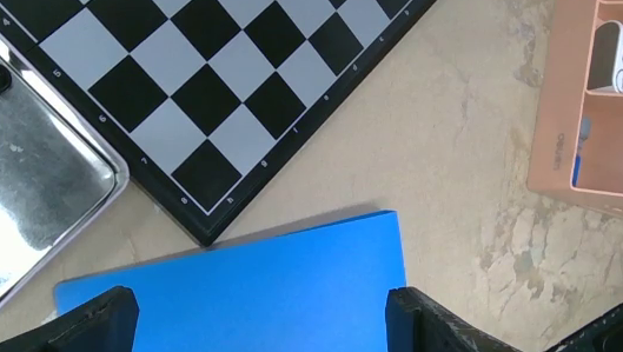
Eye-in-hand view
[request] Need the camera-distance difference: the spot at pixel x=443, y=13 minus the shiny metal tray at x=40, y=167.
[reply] 5.7 in.
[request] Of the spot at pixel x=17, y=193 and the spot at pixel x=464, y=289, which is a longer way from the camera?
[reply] The spot at pixel x=464, y=289.
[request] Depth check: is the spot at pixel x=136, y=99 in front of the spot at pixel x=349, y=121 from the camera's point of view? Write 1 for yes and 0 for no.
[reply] 1
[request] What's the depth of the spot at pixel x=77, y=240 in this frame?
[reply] 11.0 in.
